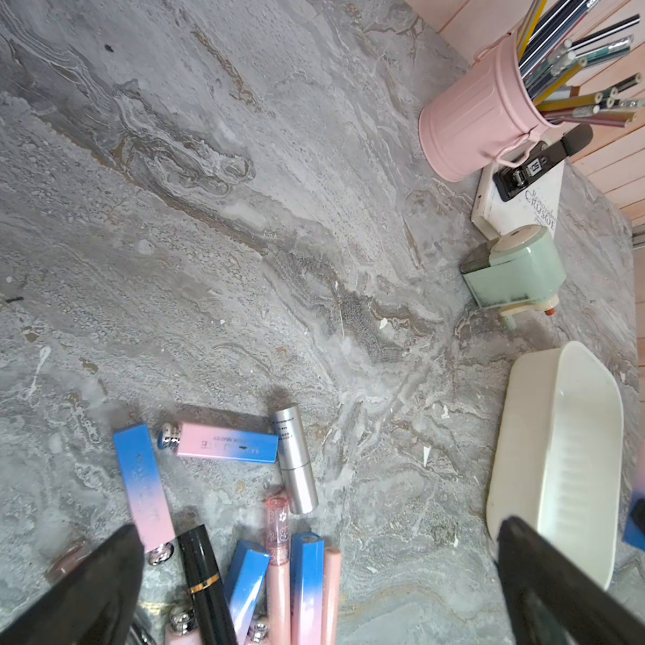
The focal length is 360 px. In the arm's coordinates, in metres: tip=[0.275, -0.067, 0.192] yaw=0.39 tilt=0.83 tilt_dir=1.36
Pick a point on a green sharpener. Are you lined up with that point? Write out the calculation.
Green sharpener: pixel (515, 274)
Where the gripper would land if lowered vertically: (189, 457)
Offset right in the image ≈ 0.297 m
Offset up in the image ≈ 0.151 m
Image right, in the arm's axes = (cos(yaw), sin(yaw)) = (cos(0.39), sin(0.39)) = (0.925, 0.380)
Image up, in the arm's axes = (-sin(yaw), cos(yaw)) = (-0.380, 0.925)
Move = offset right × image right + offset up × image up = 0.297 × (0.925, 0.380) + 0.151 × (-0.380, 0.925) = (0.217, 0.253) m
New position = tip + move = (0.275, -0.067) + (0.217, 0.253) = (0.492, 0.186) m
Distance to move = √(0.217² + 0.253²) = 0.333 m
Lined up (within 0.02 m)? 0.333 ≥ 0.02, so no
